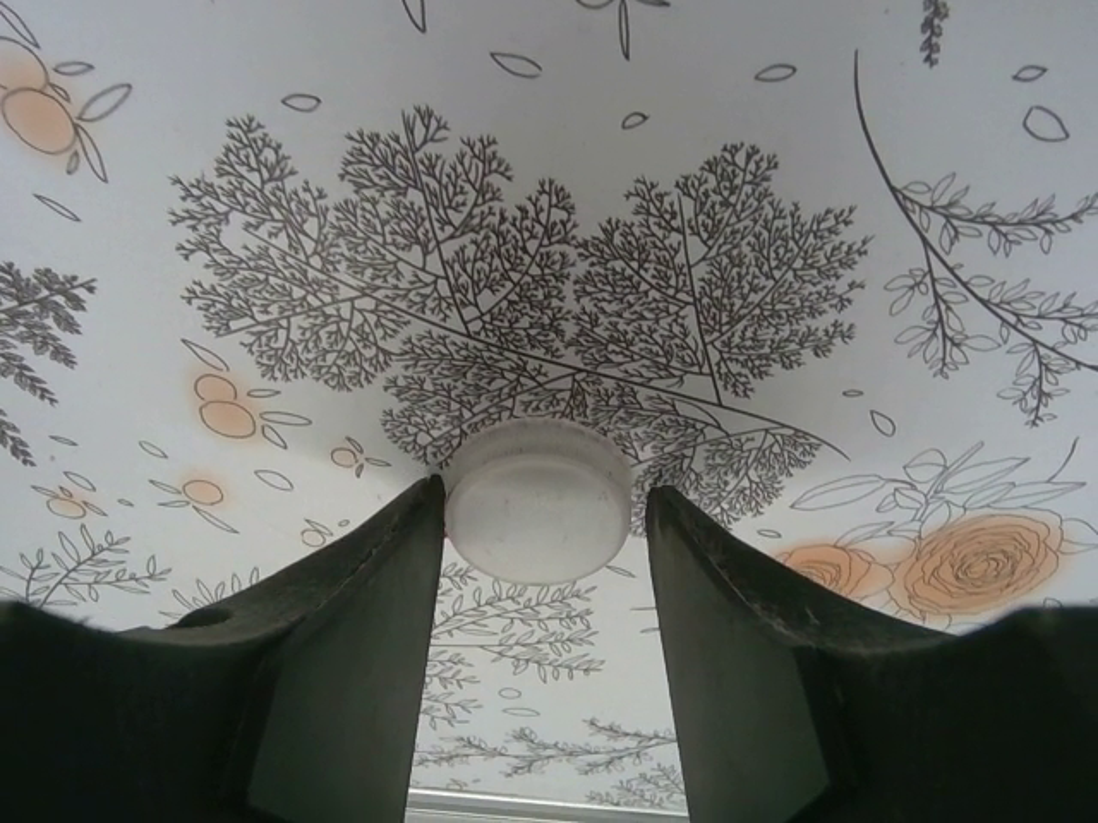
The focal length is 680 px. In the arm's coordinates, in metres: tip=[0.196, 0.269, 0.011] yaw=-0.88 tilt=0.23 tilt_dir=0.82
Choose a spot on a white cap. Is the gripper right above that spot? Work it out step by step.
White cap: pixel (539, 501)
Going straight down, the gripper lands at: (544, 495)
Offset right in the picture ≈ 0.000 m
Offset up in the picture ≈ 0.008 m
Picture right, in the arm's axes = (cos(yaw), sin(yaw)) = (cos(-0.88), sin(-0.88)) = (0.637, -0.771)
Picture up, in the arm's axes = (-sin(yaw), cos(yaw)) = (0.771, 0.637)
Move = offset right × picture right + offset up × picture up = 0.000 × (0.637, -0.771) + 0.008 × (0.771, 0.637) = (0.006, 0.005) m
Target = tip + move = (0.196, 0.269) + (0.006, 0.005) = (0.202, 0.274) m
Length of the move = √(0.006² + 0.005²) = 0.008 m
Lined up (within 0.02 m)? 0.008 < 0.02, so yes
